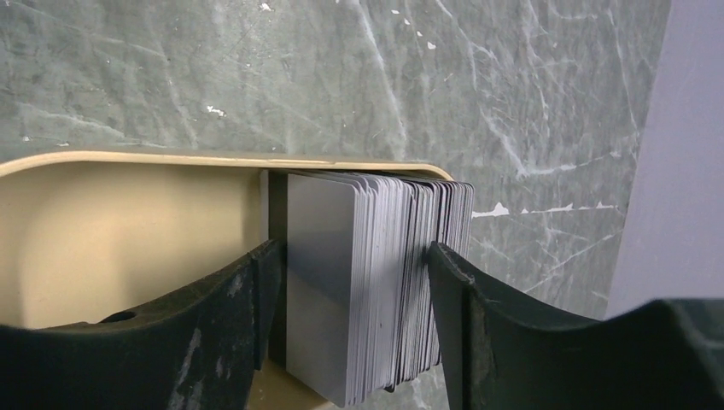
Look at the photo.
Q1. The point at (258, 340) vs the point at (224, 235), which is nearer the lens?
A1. the point at (258, 340)

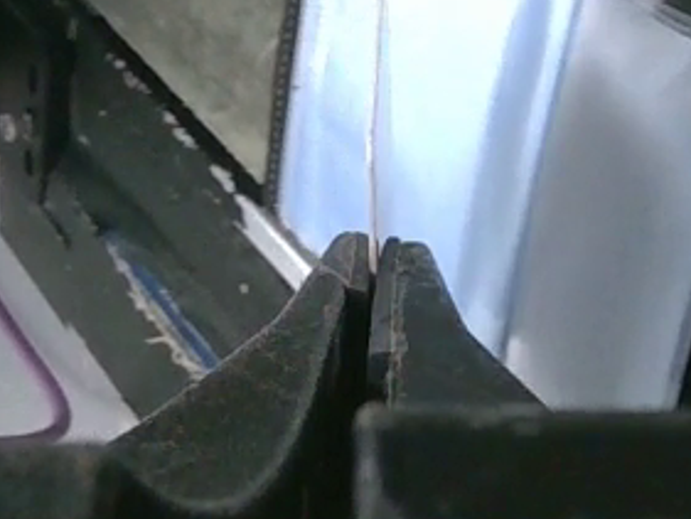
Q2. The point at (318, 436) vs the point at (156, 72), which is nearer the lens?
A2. the point at (318, 436)

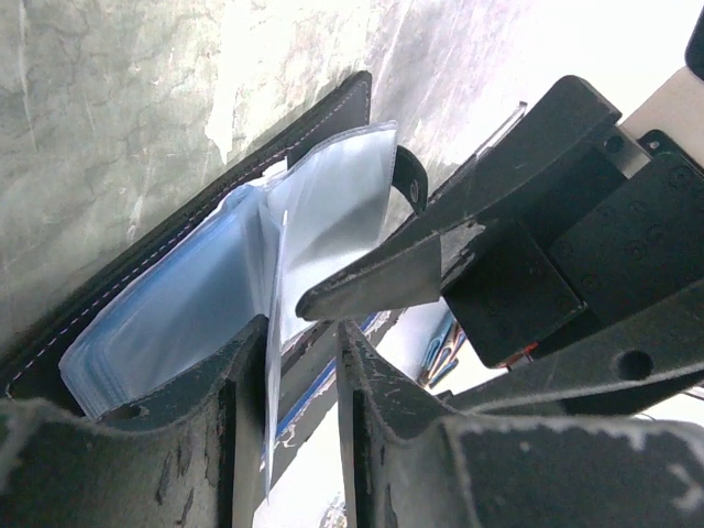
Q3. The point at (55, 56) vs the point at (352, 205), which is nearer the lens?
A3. the point at (55, 56)

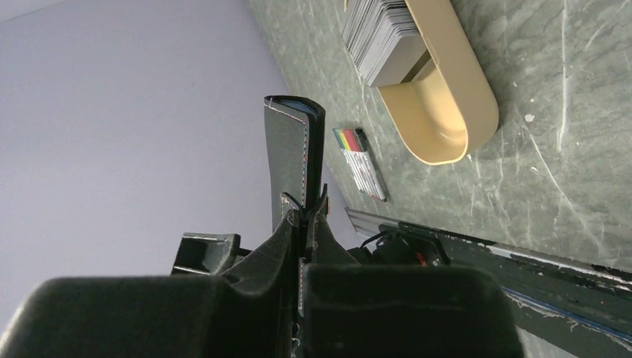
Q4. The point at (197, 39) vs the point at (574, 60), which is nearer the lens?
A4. the point at (574, 60)

